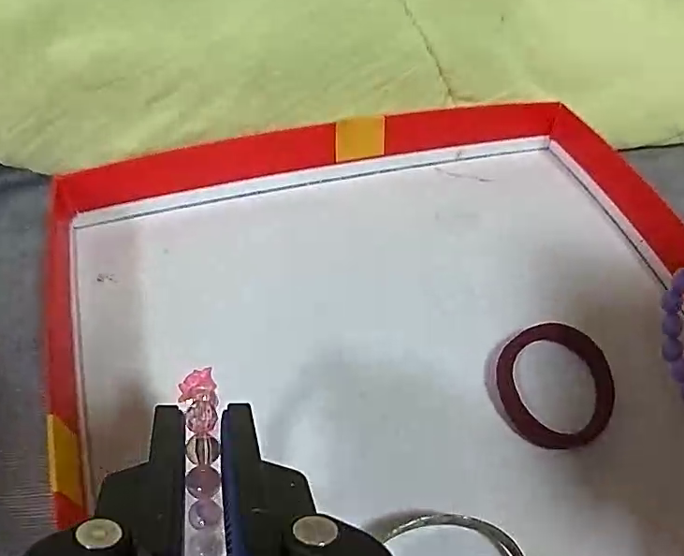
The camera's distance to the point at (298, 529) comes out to 3.2 inches.
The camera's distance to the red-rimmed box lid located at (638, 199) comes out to 10.2 inches.
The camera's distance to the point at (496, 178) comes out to 11.2 inches.
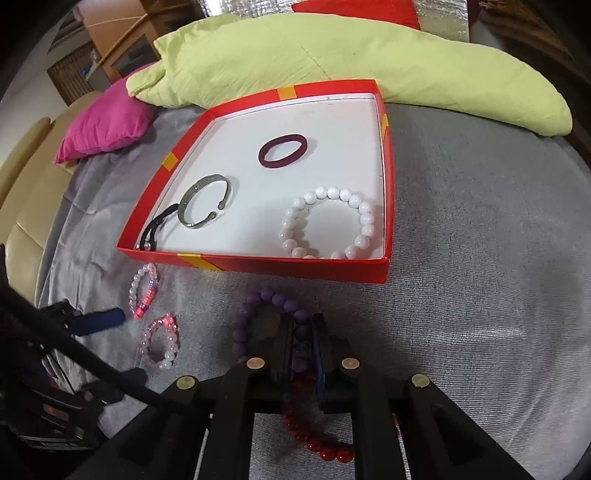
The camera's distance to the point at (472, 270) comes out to 4.7 inches.
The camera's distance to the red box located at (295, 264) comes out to 5.0 inches.
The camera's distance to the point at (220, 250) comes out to 6.9 inches.
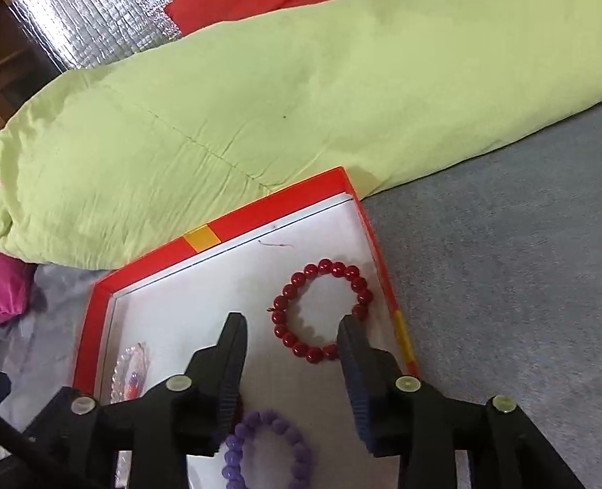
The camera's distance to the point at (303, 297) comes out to 7.9 inches.
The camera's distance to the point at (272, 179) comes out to 9.6 inches.
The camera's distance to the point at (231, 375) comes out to 3.6 inches.
